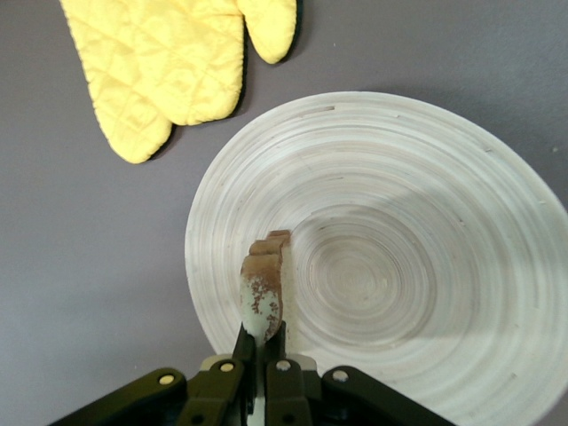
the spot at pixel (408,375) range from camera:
28.6 cm
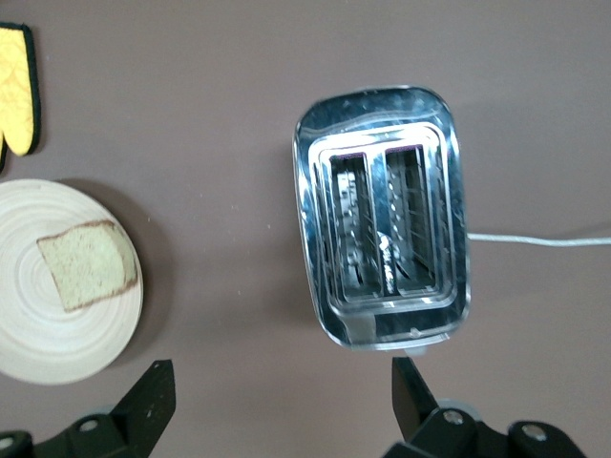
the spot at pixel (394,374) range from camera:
14.9 cm
